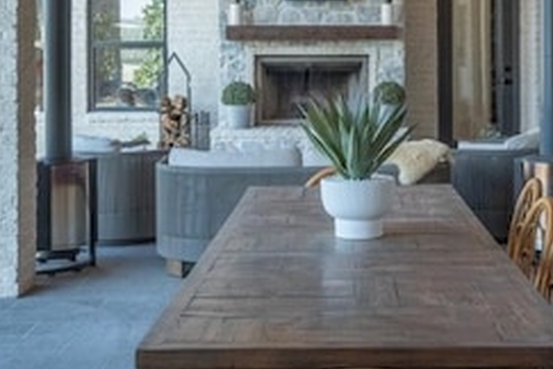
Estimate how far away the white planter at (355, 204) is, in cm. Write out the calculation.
Edges: (320, 202), (391, 202)
Actual size ≈ 19.8 cm
Size in the image = 391 - 320 = 71 px
Focal length ≈ 1100 px
Depth = focal length · actual size / size in the image = 1100 · 19.8 / 71 = 306.8 cm
